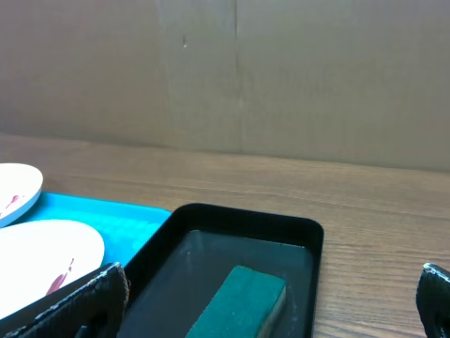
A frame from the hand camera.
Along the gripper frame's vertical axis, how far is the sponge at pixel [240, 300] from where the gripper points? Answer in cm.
15.1 down
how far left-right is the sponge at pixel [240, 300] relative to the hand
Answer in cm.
2.7 left
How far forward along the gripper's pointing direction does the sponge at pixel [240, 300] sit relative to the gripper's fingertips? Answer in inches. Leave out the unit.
5.0
